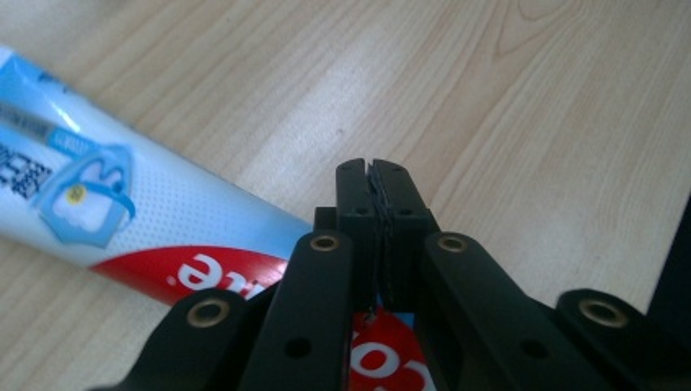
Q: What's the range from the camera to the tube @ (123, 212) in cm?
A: 9.7 cm.
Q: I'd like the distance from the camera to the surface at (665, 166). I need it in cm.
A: 15.3 cm.
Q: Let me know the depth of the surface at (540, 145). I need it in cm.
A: 15.0 cm.
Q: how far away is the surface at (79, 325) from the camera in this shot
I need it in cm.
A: 11.4 cm.
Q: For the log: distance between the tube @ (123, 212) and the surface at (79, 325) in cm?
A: 4.8 cm.
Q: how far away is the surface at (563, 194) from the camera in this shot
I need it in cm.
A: 14.4 cm.
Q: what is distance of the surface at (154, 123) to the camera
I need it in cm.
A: 13.6 cm.
